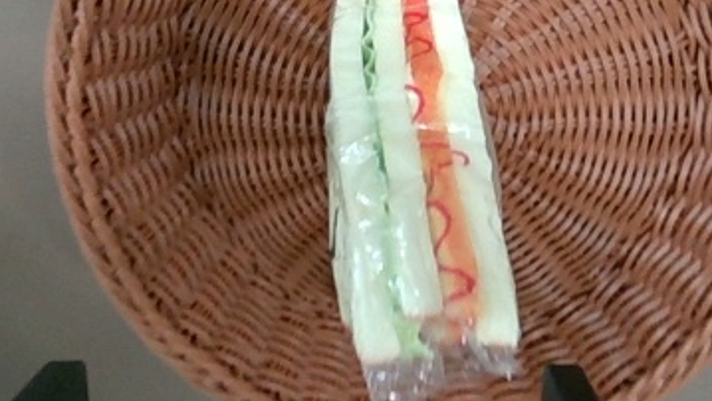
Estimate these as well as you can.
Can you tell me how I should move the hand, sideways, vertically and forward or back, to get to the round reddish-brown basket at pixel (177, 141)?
7.4 centimeters left, 1.9 centimeters up and 17.5 centimeters forward
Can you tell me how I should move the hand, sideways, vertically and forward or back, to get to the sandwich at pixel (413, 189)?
2.4 centimeters right, 2.0 centimeters up and 8.2 centimeters forward
